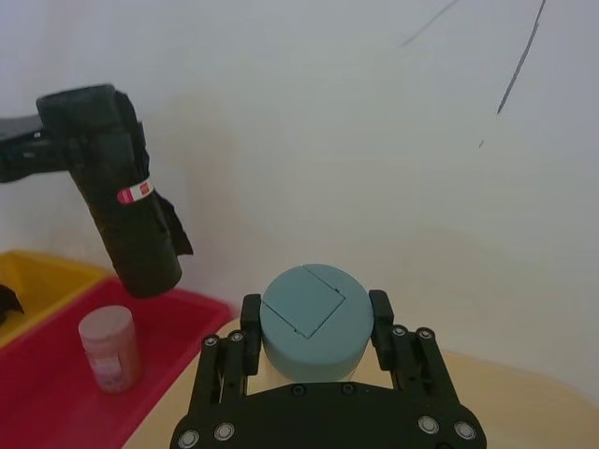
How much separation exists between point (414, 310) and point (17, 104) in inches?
19.74

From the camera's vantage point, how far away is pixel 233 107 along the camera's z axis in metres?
0.337

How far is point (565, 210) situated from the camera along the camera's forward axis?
0.900ft

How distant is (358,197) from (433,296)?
11.5cm

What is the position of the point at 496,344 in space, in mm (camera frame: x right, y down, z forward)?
(177, 108, 330)

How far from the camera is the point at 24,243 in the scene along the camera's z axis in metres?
0.532

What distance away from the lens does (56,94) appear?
0.230 metres

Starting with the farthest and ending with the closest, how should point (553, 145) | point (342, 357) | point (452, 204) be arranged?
point (452, 204)
point (553, 145)
point (342, 357)

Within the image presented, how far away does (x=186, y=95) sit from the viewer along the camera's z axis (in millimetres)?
348

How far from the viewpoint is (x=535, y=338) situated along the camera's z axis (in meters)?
0.314

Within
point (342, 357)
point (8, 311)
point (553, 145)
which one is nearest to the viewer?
point (342, 357)

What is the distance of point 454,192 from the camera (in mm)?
298

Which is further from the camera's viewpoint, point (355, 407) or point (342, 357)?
point (342, 357)

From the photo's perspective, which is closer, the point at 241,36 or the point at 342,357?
the point at 342,357

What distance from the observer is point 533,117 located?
25.9cm

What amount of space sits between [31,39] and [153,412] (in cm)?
39.6

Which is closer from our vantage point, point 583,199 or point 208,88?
point 583,199

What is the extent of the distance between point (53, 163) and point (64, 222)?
1.045 ft

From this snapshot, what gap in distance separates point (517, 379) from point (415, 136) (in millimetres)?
229

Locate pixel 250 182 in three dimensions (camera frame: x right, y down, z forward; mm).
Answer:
(-50, -41, 363)

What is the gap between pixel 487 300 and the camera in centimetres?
32.0

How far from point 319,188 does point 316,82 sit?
91 millimetres

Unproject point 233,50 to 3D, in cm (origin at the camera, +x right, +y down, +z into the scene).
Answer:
(-5.8, -15.1, 31.6)
